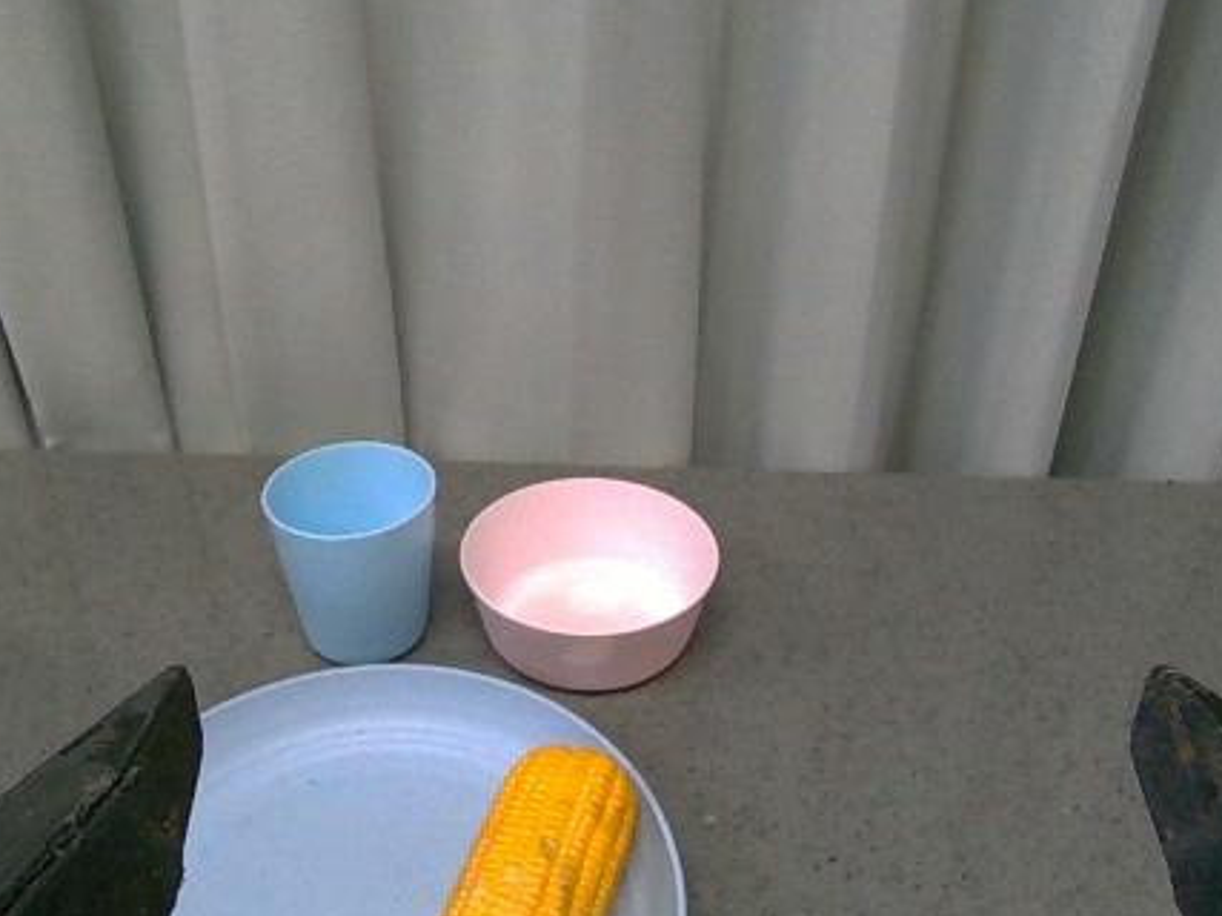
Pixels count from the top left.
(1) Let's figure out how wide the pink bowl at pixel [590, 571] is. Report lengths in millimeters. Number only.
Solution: 114
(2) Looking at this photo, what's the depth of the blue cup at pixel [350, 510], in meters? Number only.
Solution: 0.551
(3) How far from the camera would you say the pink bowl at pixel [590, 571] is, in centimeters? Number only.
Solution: 58.5
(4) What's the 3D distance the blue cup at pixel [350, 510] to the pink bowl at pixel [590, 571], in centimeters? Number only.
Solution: 12.7
